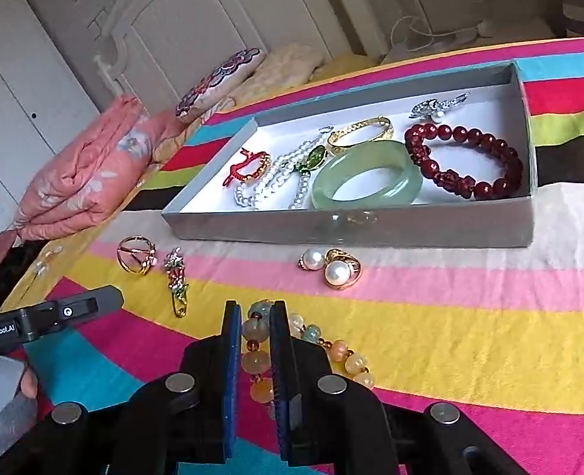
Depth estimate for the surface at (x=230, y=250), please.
28.0 centimeters

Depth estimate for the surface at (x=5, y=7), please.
148.1 centimeters

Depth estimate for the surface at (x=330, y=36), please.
109.9 centimeters

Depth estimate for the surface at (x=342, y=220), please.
20.5 centimeters

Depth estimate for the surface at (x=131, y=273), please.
33.2 centimeters

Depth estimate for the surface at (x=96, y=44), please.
166.6 centimeters

